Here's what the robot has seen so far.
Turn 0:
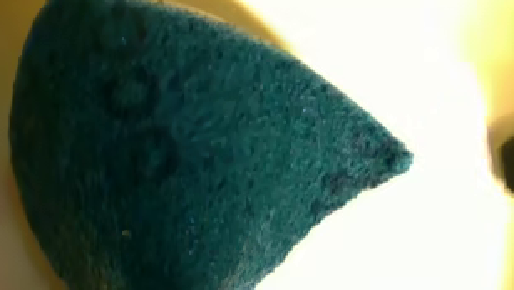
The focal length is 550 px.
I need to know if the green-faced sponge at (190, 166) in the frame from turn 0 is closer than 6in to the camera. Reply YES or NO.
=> YES
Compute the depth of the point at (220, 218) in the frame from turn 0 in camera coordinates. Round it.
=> Looks like 3in.
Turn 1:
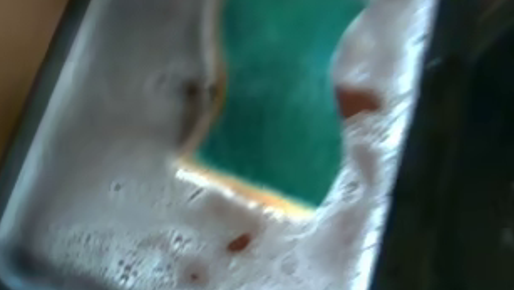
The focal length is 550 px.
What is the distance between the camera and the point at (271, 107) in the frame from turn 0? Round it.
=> That's 4in.
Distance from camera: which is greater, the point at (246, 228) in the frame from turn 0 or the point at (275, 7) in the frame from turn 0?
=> The point at (275, 7) in the frame from turn 0.
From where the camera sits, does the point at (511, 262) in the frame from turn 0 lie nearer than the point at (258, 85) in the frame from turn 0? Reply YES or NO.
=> NO
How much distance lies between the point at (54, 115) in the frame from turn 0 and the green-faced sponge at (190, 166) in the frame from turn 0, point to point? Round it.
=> My estimate is 1in.
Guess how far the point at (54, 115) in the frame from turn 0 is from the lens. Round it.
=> Roughly 3in.
